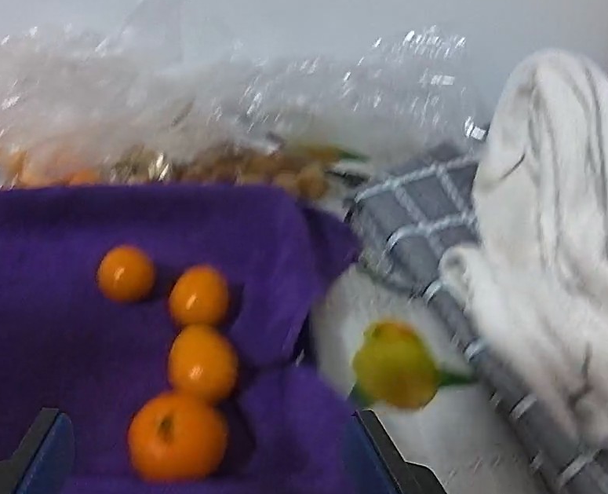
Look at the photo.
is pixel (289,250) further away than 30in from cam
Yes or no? No
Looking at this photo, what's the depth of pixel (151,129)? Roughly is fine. Maybe 0.32m.
